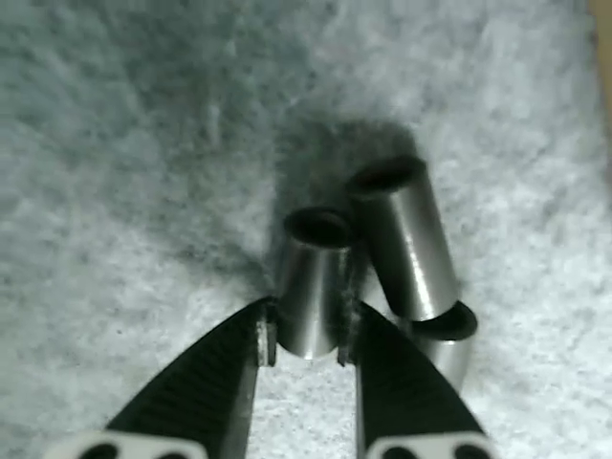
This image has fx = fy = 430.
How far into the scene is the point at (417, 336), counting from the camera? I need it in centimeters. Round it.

11 centimetres

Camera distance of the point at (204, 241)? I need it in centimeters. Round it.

11 centimetres

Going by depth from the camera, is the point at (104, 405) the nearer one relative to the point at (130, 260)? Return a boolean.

false

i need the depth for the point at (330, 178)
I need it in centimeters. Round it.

10 centimetres

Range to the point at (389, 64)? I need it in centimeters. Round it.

9 centimetres

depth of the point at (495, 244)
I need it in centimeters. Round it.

11 centimetres

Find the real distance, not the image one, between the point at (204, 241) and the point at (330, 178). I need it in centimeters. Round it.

4 centimetres

